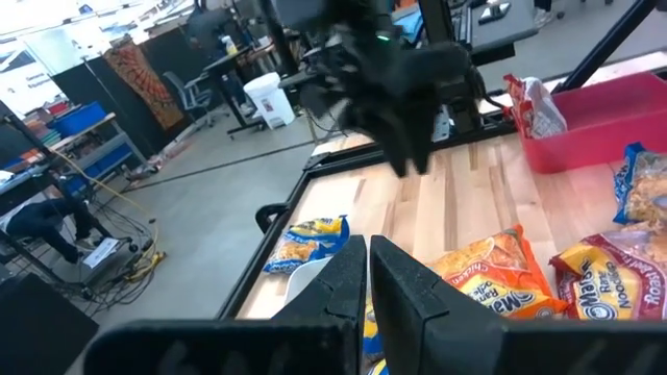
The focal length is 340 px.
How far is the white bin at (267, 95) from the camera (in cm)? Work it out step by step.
True span ≈ 62.8 cm
Opposite edges: (259, 77), (278, 125)
Apparent span = √((278 − 259)² + (125 − 77)²) = 52 px
Depth = focal length × true span ÷ apparent span = 340 × 62.8 ÷ 52 = 410.6 cm
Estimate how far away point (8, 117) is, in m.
2.396
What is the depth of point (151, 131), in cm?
535.7
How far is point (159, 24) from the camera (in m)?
5.192
